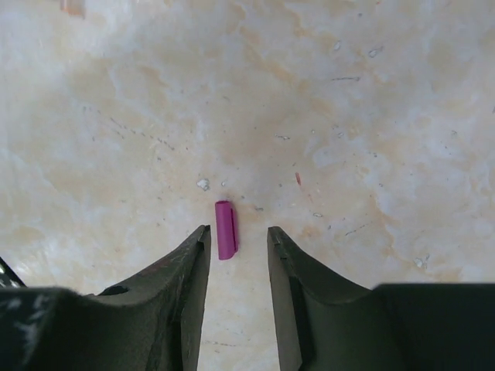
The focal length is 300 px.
To line up with the purple pen cap, the gripper must shift left.
